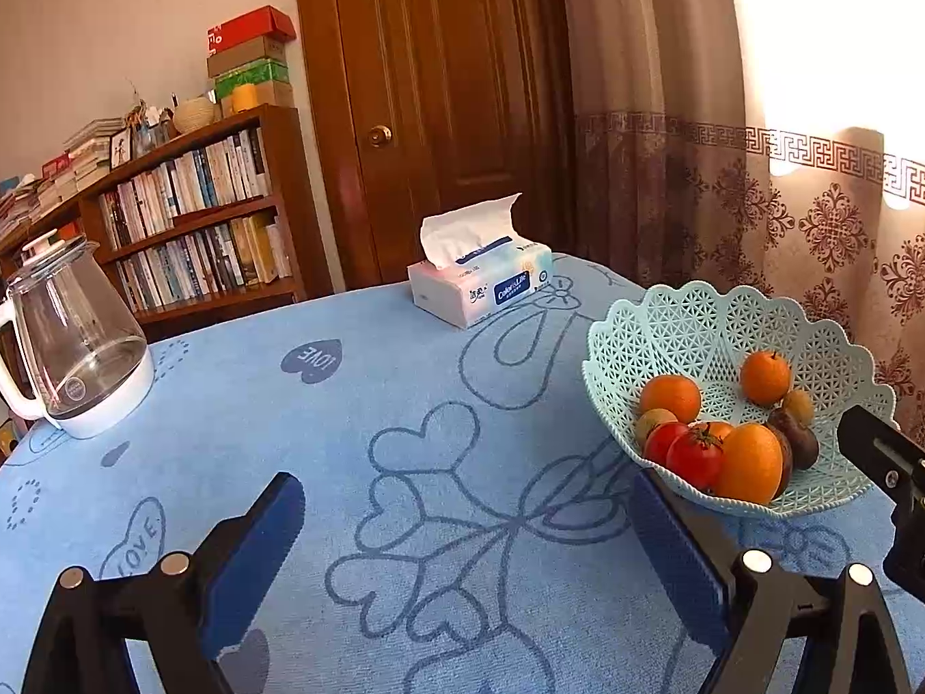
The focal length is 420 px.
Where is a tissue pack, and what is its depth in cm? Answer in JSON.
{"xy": [501, 267], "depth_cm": 40.2}
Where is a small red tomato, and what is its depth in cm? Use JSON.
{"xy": [695, 455], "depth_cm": 16.6}
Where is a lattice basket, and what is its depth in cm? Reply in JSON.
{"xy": [695, 332], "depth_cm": 29.8}
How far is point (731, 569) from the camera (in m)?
0.064
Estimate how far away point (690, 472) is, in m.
0.166
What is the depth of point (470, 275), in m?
0.388
